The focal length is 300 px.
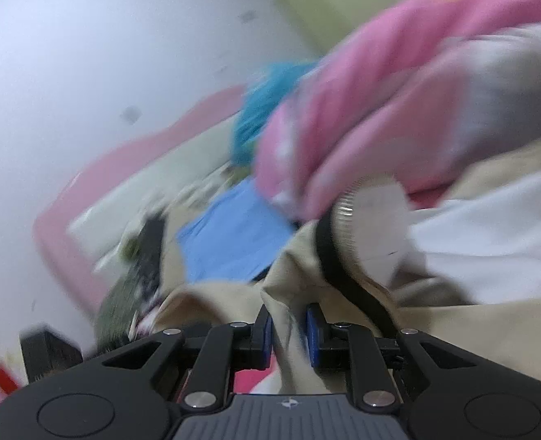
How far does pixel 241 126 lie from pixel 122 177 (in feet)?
1.877

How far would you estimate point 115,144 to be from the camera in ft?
3.870

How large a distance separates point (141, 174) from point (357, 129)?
954 millimetres

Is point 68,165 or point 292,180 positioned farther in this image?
point 68,165

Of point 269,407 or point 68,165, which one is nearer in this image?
point 269,407

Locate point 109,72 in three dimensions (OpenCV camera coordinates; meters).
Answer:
(-0.784, -0.714, 1.201)

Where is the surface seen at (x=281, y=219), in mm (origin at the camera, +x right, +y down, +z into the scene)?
(23, -2, 627)

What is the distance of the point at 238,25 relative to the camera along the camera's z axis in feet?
5.578

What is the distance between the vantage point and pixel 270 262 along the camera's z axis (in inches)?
22.07

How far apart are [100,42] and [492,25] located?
5.294ft

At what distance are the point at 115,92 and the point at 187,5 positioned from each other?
818 millimetres

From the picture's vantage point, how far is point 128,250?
0.957 meters

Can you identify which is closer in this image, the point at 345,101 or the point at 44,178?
the point at 345,101

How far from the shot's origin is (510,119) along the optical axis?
0.260 m

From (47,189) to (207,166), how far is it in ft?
2.313

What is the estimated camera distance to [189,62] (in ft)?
4.782

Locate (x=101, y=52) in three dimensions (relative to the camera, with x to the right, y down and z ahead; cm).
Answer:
(-84.8, -83.9, 118.1)

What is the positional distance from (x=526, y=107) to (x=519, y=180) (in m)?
0.106

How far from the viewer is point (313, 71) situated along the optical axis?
45.9cm

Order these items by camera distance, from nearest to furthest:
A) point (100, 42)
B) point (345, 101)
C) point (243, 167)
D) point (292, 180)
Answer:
point (345, 101), point (292, 180), point (243, 167), point (100, 42)

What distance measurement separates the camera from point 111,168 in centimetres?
112.5

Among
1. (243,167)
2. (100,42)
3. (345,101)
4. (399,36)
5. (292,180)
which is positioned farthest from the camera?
(100,42)

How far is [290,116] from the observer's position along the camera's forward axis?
0.489 metres
